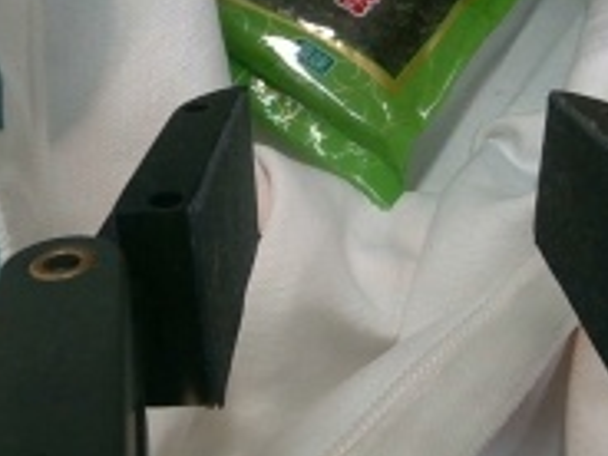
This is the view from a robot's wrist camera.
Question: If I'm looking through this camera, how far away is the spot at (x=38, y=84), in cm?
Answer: 12.5 centimeters.

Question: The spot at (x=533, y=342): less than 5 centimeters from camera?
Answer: No.

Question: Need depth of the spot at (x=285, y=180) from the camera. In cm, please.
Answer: 16.4 centimeters.

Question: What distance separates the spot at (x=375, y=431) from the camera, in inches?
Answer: 5.1 inches.

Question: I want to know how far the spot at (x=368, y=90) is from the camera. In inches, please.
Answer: 7.5 inches.

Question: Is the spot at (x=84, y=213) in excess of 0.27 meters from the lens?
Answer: No.

